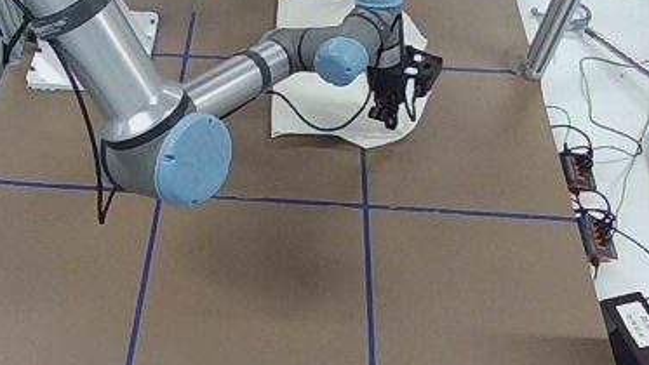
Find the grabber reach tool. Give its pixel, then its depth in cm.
(582, 18), 171.3 cm
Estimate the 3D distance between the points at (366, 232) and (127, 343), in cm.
47.9
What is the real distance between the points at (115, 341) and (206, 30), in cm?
81.3
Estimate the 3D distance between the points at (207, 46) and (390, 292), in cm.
74.2
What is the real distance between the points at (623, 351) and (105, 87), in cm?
97.3
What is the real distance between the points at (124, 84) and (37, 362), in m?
0.56
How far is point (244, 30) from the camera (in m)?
1.54
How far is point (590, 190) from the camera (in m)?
1.38
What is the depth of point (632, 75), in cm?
160.0
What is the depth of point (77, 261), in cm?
116.6
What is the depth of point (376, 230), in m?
1.21
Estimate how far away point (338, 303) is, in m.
1.12
